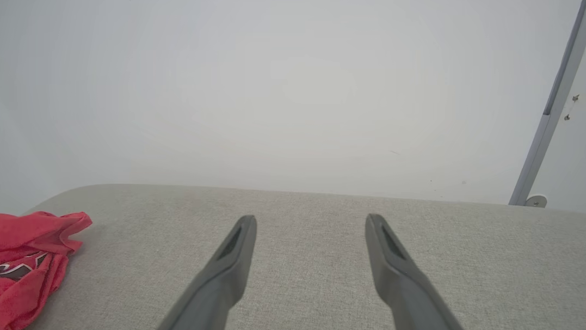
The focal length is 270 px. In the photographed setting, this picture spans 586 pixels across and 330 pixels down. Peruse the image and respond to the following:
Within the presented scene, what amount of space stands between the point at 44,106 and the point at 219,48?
1.769 feet

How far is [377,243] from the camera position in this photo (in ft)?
0.290

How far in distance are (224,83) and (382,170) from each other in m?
0.386

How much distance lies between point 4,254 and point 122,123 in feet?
1.451

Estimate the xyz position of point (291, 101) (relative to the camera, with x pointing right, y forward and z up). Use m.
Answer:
(-0.003, 0.567, 0.131)

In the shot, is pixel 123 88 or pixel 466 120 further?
pixel 123 88

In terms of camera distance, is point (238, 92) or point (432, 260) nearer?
point (432, 260)

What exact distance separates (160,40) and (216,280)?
0.617 m

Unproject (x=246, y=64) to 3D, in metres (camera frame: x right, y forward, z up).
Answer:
(-0.093, 0.553, 0.201)

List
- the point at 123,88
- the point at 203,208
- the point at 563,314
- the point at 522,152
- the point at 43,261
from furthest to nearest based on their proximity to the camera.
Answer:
the point at 123,88 → the point at 522,152 → the point at 203,208 → the point at 43,261 → the point at 563,314

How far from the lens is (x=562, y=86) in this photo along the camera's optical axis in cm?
49.7

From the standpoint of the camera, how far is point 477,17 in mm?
440

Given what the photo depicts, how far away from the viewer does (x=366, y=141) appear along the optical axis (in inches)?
22.44

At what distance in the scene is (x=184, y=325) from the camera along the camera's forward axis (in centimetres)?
6.7

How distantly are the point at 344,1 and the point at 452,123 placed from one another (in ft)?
0.995

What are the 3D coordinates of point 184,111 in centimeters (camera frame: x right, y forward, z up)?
(-24.6, 62.9, 12.1)

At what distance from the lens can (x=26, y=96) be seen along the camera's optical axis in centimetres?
71.9

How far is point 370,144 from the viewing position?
0.570m

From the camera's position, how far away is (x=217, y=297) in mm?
78

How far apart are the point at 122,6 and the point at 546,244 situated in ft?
2.688

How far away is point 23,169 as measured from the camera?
837 mm

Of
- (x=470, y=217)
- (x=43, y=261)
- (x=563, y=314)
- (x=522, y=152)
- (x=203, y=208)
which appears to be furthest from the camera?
(x=522, y=152)

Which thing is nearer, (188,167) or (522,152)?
(522,152)
